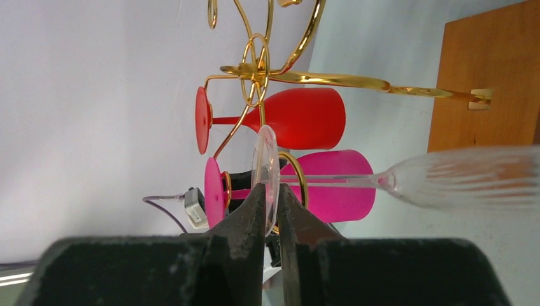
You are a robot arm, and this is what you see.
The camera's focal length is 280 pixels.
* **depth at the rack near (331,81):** 227 mm.
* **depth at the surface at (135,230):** 802 mm.
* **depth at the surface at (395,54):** 479 mm.
